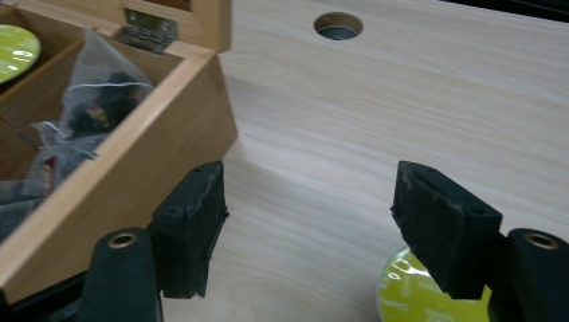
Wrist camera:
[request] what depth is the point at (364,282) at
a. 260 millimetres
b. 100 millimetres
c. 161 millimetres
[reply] c
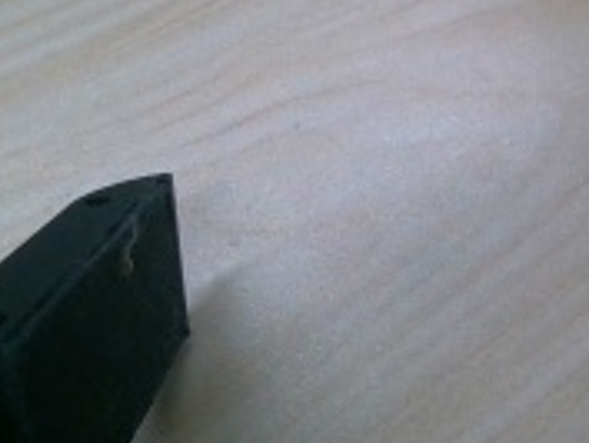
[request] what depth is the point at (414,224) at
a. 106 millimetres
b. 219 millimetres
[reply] a
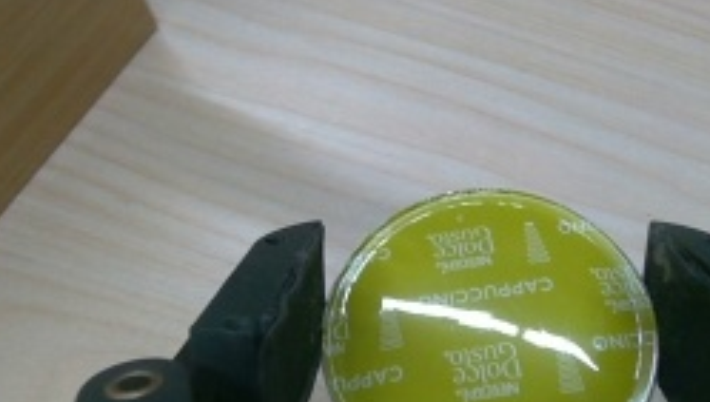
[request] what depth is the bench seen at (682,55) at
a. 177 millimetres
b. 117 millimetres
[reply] a
